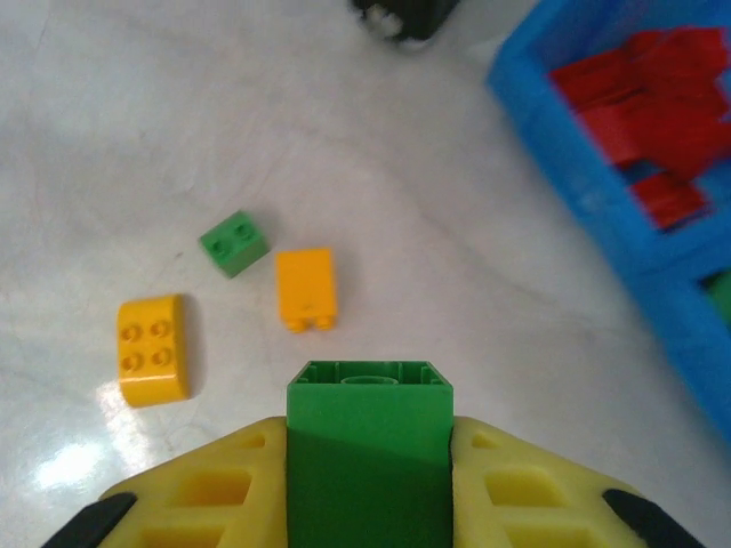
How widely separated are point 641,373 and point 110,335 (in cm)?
32.3

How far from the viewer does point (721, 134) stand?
0.861ft

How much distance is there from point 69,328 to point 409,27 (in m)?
0.285

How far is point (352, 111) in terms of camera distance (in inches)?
12.22

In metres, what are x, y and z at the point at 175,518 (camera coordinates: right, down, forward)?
(-0.025, 0.032, 0.059)

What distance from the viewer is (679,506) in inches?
9.92

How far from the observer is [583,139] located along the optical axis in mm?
245

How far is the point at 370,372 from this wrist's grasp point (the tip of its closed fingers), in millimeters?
20

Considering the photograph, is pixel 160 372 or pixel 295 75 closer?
pixel 160 372

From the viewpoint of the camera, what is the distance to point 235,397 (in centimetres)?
26.2

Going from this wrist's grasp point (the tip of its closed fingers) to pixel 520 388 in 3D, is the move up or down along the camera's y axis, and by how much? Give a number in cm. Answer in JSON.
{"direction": "down", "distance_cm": 3.2}

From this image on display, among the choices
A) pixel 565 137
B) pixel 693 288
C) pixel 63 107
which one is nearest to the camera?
pixel 693 288

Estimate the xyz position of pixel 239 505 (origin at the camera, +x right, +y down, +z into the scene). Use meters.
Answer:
(-0.017, 0.031, 0.061)

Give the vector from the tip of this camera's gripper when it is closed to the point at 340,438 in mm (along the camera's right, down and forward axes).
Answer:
(-5, -5, -10)

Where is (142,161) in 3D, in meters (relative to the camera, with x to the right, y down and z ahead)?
(-0.145, -0.076, 0.297)

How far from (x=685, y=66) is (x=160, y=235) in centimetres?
35.1

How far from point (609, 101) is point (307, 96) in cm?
20.0

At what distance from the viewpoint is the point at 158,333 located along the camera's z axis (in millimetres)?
250

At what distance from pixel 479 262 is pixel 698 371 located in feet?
0.426

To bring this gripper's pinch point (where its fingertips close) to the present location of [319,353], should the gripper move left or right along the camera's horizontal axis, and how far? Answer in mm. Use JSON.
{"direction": "left", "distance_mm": 26}

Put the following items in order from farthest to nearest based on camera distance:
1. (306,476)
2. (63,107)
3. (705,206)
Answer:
1. (63,107)
2. (705,206)
3. (306,476)

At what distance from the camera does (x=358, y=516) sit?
8.1cm

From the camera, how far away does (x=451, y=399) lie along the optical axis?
0.084m

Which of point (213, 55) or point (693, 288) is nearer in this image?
point (693, 288)

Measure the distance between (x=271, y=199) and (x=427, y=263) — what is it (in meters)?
0.109

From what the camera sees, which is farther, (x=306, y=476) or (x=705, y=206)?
(x=705, y=206)

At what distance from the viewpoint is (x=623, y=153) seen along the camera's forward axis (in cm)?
26.9
